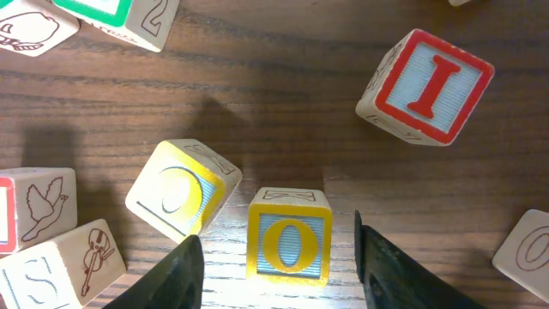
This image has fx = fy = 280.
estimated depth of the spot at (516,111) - 4.6 inches.
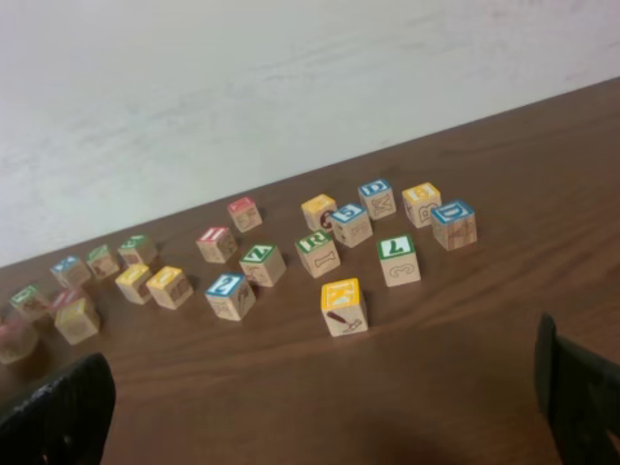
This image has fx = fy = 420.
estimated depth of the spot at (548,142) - 19.4 inches.
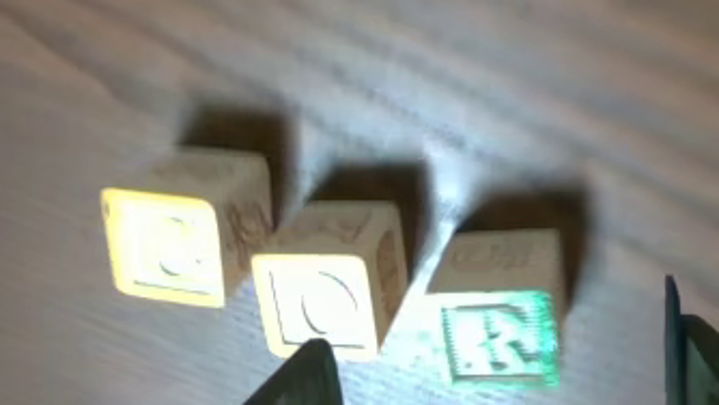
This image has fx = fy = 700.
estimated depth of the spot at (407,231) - 7.8 inches.
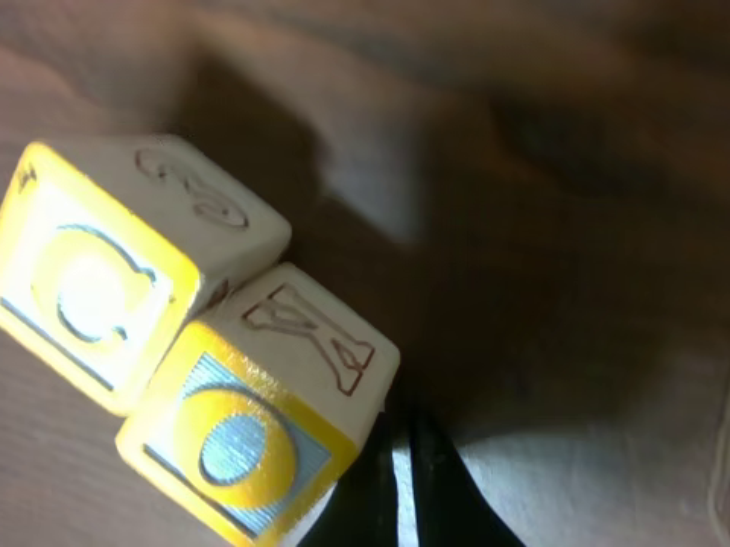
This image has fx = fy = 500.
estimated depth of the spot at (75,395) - 4.7 inches.
